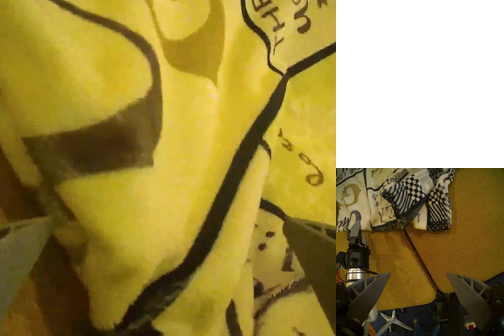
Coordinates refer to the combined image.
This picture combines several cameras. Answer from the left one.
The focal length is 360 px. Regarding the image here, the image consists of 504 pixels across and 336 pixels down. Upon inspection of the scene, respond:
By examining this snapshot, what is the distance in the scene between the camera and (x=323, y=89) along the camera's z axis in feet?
1.330

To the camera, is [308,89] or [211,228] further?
[308,89]

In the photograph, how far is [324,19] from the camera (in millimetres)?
406

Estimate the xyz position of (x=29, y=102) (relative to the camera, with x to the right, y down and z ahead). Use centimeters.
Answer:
(-5.0, -2.3, 12.6)

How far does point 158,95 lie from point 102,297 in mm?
98

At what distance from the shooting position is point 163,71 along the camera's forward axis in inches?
8.60

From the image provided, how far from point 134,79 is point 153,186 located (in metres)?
0.050

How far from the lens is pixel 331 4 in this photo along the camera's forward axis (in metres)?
0.409

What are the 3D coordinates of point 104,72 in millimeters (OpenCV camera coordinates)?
(-27, -39, 150)

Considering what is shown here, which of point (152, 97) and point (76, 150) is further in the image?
point (152, 97)

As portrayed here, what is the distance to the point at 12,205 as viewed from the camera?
138 mm

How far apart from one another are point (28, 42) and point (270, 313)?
17.4 cm

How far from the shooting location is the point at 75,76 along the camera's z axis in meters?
0.133

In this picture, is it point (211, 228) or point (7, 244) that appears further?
point (211, 228)

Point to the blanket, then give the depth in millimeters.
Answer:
(156, 89), 181 millimeters

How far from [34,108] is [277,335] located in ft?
0.507

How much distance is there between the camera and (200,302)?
15.9 centimetres

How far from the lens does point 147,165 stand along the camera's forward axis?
146 mm
